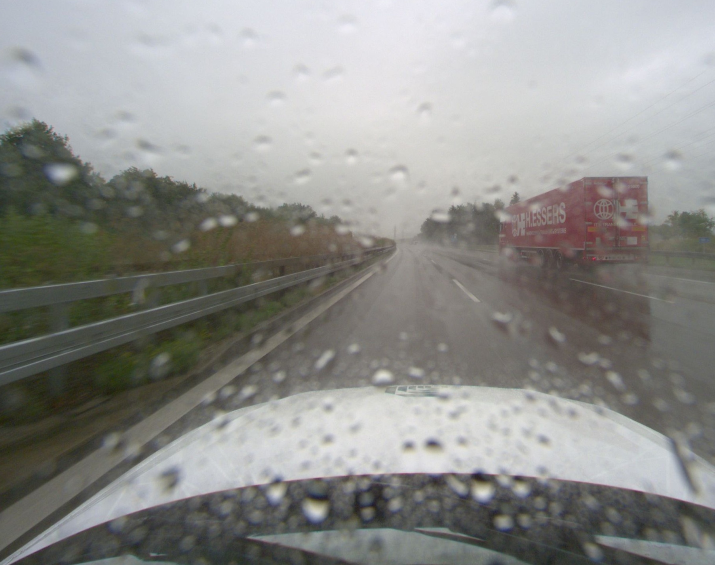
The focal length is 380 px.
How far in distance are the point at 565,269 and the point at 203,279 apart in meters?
12.7

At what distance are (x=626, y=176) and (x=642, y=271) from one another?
141 inches

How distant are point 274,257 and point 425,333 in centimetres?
617

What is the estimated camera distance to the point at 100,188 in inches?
1554

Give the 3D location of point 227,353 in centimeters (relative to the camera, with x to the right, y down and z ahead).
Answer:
(-174, 94, 577)

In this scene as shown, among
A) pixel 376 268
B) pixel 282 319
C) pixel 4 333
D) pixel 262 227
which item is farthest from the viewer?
pixel 376 268

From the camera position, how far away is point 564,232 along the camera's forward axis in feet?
45.2

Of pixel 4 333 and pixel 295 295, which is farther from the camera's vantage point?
pixel 295 295

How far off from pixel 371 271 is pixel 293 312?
1282cm

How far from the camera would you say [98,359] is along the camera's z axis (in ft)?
17.7

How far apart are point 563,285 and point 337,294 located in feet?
28.7

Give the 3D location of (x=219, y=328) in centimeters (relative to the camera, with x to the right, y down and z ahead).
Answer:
(-225, 72, 697)

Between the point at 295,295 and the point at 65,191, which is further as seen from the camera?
the point at 65,191

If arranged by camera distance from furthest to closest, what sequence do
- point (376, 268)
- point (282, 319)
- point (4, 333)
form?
point (376, 268)
point (282, 319)
point (4, 333)

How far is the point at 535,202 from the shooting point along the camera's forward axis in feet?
66.4

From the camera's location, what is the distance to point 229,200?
6437cm

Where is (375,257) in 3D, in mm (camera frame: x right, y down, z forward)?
(1666, -2170, 32241)

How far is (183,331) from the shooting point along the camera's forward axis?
6.64 m

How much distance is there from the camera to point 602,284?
11.5 m

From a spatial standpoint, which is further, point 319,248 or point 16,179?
point 16,179

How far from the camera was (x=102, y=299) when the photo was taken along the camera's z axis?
16.9ft

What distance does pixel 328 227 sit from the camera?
1996 cm

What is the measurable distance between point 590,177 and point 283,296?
10621 mm
